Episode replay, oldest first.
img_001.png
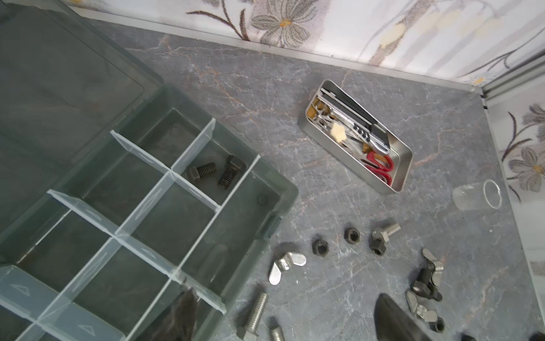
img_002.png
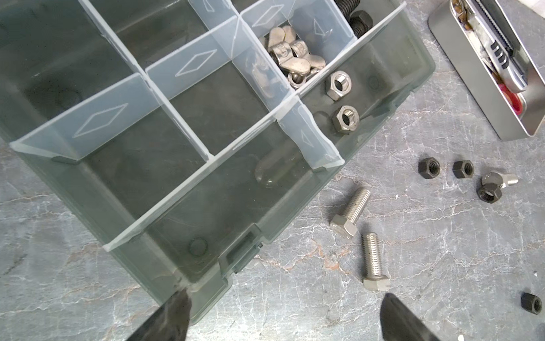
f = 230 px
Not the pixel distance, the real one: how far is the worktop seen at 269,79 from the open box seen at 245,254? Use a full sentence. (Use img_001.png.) The straight-line distance between the worktop seen at 269,79 and the open box seen at 245,254 is 25.0cm.
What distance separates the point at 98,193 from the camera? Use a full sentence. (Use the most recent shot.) Seen from the camera, the point at 98,193 lies at a depth of 16.9cm.
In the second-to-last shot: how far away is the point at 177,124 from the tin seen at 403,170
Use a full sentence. Measured in 3D, the distance from the tin seen at 403,170 to the point at 177,124 is 36.2cm.
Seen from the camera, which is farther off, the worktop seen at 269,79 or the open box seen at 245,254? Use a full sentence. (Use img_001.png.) Ranking the worktop seen at 269,79 and the open box seen at 245,254 by depth, the farther comes out as the worktop.
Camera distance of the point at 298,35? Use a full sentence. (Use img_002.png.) The point at 298,35 lies at roughly 22.7cm from the camera.
